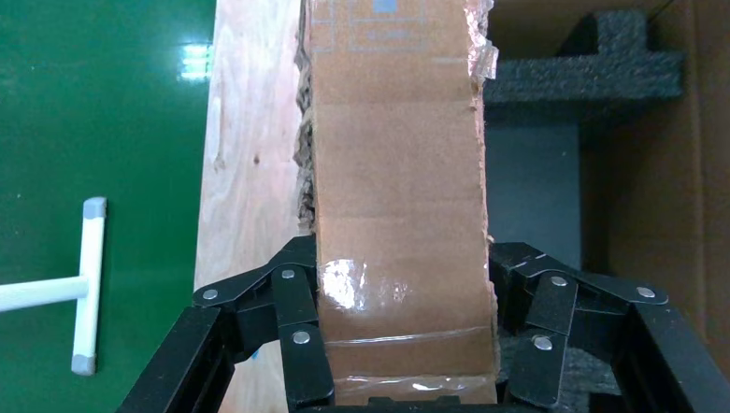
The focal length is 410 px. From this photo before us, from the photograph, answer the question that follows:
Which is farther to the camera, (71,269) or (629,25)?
(71,269)

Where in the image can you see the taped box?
(397, 153)

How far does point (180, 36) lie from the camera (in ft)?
1.529

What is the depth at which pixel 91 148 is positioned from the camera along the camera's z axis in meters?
0.491

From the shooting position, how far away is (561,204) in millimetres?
452

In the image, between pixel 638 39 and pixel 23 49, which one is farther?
pixel 23 49

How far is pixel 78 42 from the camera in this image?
1.604 ft

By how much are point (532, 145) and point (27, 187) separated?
617 millimetres

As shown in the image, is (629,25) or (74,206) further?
(74,206)

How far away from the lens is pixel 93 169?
1.612 ft

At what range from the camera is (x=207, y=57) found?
0.461m

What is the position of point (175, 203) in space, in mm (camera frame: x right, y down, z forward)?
(-222, -4, 474)

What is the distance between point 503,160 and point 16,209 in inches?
23.83

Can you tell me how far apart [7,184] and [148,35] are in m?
0.268

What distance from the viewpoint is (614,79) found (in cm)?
35.5

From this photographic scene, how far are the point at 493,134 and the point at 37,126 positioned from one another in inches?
21.83

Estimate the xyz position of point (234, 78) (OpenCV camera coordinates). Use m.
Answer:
(-0.135, -0.132, 0.420)

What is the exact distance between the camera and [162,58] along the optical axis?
18.53 inches
